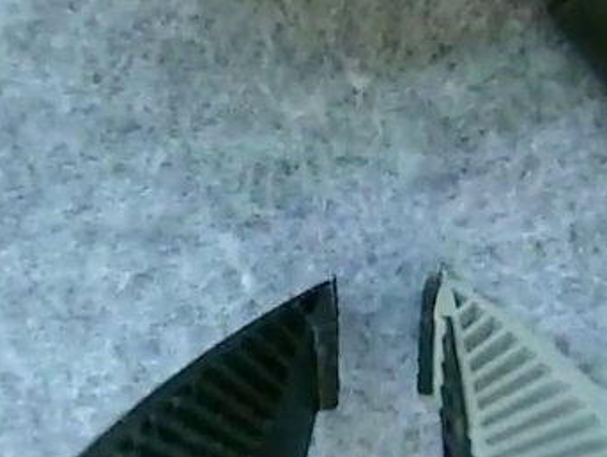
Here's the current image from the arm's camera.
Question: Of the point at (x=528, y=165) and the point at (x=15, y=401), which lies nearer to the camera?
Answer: the point at (x=528, y=165)

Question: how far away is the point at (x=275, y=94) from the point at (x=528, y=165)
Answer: 3.7 cm

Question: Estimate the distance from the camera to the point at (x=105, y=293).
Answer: 12.5 cm

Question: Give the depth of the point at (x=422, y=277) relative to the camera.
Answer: 11.6 cm

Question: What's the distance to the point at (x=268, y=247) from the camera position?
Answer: 11.8 cm

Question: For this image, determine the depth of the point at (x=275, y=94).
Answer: 11.1 cm

